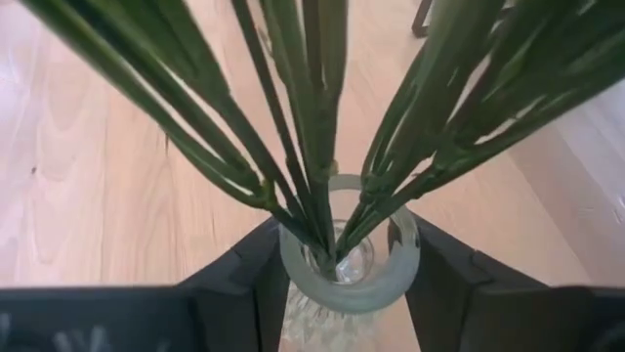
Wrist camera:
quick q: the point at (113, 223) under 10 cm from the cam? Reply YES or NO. NO
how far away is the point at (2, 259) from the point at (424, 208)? 25.5 cm
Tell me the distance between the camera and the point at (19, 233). 18.6 cm
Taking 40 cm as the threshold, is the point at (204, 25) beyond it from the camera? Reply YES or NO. NO
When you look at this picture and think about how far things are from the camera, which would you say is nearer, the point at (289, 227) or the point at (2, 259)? the point at (289, 227)
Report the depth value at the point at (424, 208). 20.5 cm
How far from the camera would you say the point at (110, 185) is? 20.3 cm
